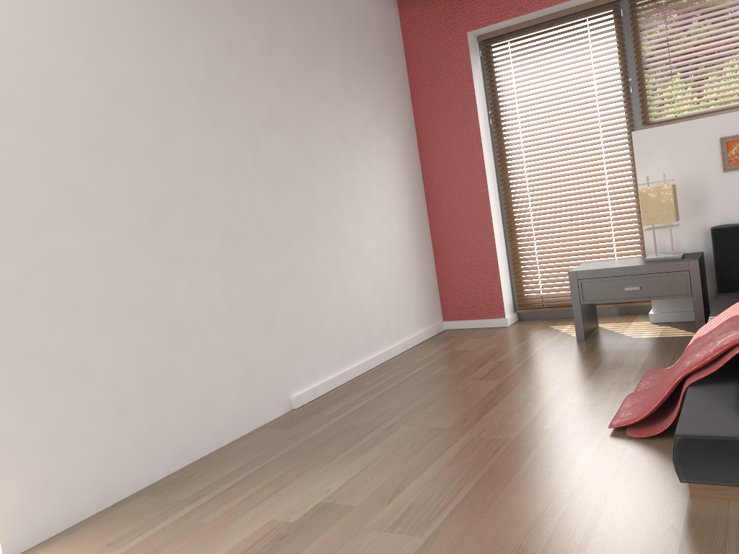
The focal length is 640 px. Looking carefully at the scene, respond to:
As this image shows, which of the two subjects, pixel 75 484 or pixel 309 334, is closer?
pixel 75 484

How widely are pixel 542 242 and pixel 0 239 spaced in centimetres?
351

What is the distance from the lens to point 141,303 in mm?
2558

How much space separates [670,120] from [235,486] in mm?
3467

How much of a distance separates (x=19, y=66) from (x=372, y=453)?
1.89m

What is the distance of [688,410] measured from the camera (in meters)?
1.92

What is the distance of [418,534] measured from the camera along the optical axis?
180 cm

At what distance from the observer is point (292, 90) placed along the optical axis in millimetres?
3530

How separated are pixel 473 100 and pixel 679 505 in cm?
336

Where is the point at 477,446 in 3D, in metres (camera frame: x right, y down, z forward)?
(0.40, 0.64, 2.39)

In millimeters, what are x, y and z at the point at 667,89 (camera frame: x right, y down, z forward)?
(1887, -1187, 4057)

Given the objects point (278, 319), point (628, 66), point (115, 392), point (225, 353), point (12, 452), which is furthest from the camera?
point (628, 66)

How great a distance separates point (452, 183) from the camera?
15.4 ft

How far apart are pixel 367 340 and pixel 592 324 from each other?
1.41 meters

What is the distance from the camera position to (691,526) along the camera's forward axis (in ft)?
5.34

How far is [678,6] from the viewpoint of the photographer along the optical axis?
13.0ft

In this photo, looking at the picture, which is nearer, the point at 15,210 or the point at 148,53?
the point at 15,210

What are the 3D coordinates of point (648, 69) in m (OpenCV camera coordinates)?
(1.81, -1.34, 4.15)

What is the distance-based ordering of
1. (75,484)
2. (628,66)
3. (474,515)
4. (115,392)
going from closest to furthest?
(474,515) < (75,484) < (115,392) < (628,66)

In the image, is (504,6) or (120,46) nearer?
(120,46)

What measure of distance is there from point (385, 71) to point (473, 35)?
2.33 feet

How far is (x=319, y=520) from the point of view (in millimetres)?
1983

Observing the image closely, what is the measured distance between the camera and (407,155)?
4.64m
